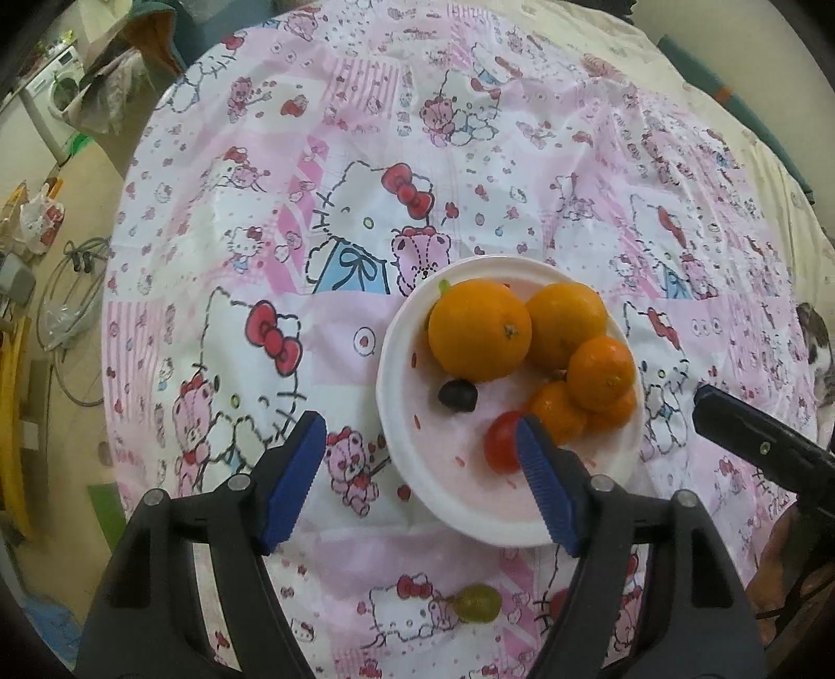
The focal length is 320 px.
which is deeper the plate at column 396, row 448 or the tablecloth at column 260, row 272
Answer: The tablecloth, it's more distant.
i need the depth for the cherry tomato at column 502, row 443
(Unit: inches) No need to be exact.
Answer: 7 in.
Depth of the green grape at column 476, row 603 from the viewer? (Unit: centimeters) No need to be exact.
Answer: Roughly 14 cm from the viewpoint.
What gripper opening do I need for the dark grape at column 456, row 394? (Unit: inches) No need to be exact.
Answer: Around 1 in, I'd say.
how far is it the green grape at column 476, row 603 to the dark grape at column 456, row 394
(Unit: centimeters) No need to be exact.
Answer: Best guess: 14 cm.
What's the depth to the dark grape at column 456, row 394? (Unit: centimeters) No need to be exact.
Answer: It's about 19 cm away.
